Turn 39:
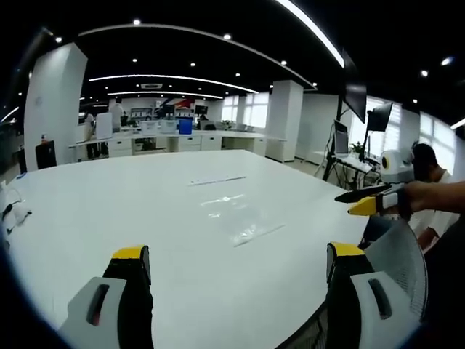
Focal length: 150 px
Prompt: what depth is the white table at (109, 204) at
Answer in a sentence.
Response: I'd estimate 0.37 meters.

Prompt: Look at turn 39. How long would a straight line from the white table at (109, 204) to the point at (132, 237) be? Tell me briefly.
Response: Close to 0.20 meters.

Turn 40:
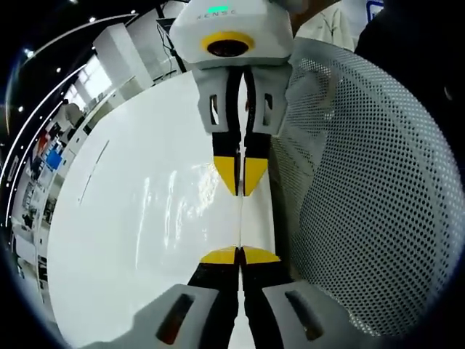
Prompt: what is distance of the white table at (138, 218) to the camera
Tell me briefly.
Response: Somewhere near 0.22 meters.

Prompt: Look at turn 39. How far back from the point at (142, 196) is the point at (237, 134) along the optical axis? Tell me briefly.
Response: About 3.12 meters further away.

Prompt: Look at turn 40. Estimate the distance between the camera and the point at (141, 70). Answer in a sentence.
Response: The point at (141, 70) sits about 2.91 meters away.

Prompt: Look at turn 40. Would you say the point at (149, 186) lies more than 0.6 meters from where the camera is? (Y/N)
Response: N.

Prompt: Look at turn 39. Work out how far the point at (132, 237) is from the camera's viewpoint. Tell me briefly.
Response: Maybe 0.28 meters.

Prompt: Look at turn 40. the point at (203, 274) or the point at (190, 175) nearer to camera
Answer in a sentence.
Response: Pretty sure it's the point at (203, 274).

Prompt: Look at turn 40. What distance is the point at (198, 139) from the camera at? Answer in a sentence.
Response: I'd estimate 0.29 meters.

